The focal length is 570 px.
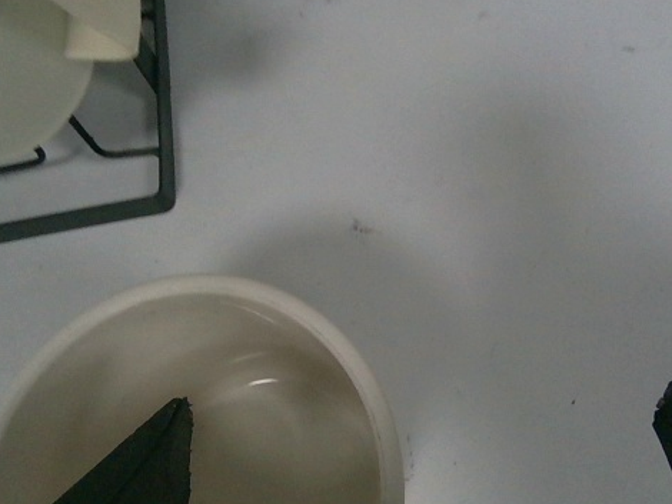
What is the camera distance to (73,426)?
0.470 ft

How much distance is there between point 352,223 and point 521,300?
73 mm

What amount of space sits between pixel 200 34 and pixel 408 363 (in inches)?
7.47

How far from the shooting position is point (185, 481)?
9.5 centimetres

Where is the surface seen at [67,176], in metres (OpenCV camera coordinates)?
(-0.115, -0.032, 0.248)

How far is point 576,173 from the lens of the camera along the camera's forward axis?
229mm

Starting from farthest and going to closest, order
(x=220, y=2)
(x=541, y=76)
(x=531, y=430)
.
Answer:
(x=220, y=2), (x=541, y=76), (x=531, y=430)

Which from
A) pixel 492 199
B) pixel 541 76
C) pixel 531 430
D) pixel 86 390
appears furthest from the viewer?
pixel 541 76

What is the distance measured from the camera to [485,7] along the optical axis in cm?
26.9

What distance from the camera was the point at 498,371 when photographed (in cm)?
20.1

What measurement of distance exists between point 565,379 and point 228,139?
0.171m

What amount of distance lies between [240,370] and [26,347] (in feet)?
0.300

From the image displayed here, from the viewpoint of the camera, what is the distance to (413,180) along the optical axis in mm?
237

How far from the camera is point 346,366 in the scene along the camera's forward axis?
12.2 cm

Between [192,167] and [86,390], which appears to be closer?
[86,390]

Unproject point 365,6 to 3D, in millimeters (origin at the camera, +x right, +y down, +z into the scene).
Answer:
(14, -119, 278)

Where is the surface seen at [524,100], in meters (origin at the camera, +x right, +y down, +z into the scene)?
(0.082, -0.066, 0.246)

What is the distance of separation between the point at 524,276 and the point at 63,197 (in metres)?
0.192

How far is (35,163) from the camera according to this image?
244 millimetres

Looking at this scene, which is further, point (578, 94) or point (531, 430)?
point (578, 94)

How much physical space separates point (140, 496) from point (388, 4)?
256 millimetres

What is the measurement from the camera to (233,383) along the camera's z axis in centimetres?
20.7
